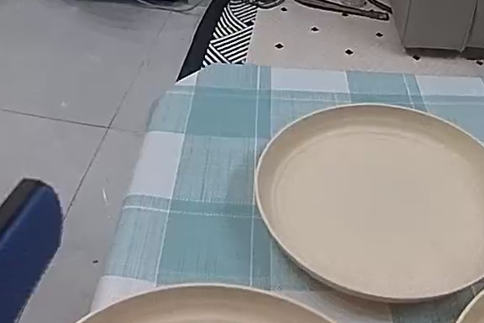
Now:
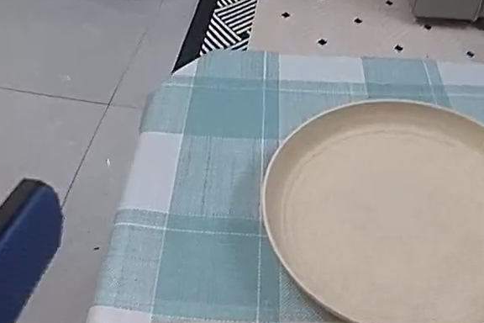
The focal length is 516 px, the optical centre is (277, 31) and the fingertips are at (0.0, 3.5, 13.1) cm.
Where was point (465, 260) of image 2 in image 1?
[440, 236]
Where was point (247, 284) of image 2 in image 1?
[241, 258]
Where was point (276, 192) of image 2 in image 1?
[268, 180]
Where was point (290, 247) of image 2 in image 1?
[281, 225]
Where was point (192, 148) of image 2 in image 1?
[192, 145]
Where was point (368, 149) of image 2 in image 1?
[352, 145]
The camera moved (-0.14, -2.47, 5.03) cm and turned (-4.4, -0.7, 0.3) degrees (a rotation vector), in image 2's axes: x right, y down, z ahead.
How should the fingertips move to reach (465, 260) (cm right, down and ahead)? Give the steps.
Same point in image 1: (440, 236)
Lens distortion: too large to triangulate
Depth by eye: about 29.4 cm
Right of the camera: about 12.1 cm
Down from the camera: about 14.7 cm
Offset = (right, down, depth) - fingertips = (12.1, 14.7, 29.4) - (0.0, 3.5, 13.1) = (12.1, 11.2, 16.3) cm
Would the fingertips close on that exact spot? no
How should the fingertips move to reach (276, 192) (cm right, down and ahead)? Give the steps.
Same point in image 1: (268, 180)
Lens distortion: small
Corrected for the turn = (268, 180) rotated by (4.4, 0.7, -0.3) degrees = (275, 138)
Disparity in y = 138 - 192 = -54 px
Pixels from centre = 138 - 31 = 107 px
Depth = (focal length * move down - pixels from centre * move ahead) / disparity = (516 * (-2.47) - 107 * 5.03) / (-54) = (-1274.52 - 538.21) / (-54) = -1812.73 / (-54) = 33.6 cm
Right of the camera: about 0.0 cm
Down from the camera: about 10.8 cm
Offset = (right, down, depth) - fingertips = (0.0, 10.8, 33.6) - (0.0, 3.5, 13.1) = (0.0, 7.3, 20.5) cm
Would the fingertips close on that exact spot? no
